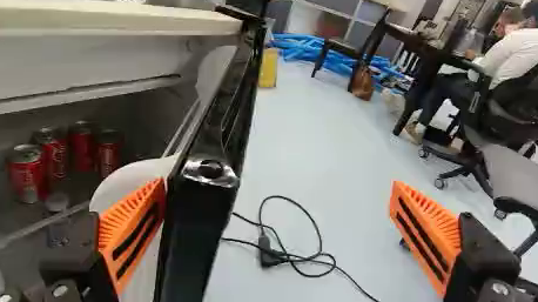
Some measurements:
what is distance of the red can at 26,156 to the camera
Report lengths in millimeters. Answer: About 492 millimeters from the camera.
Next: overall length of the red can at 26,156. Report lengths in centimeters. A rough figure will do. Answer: Best guess, 11 centimeters.
